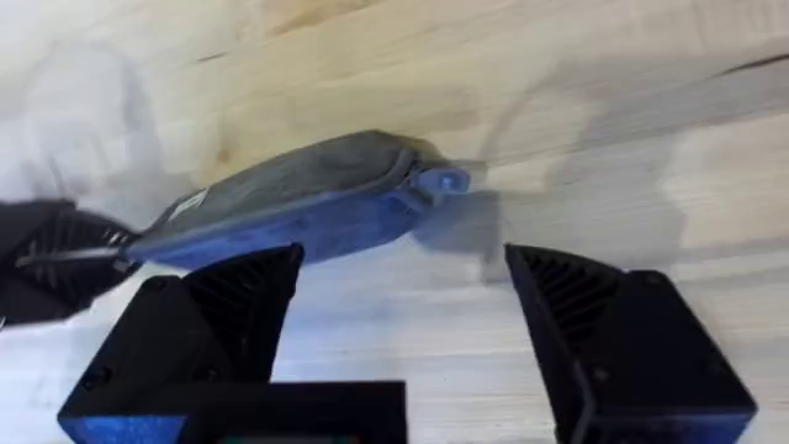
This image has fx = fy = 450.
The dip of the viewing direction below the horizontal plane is 71°.
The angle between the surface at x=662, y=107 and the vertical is 90°.
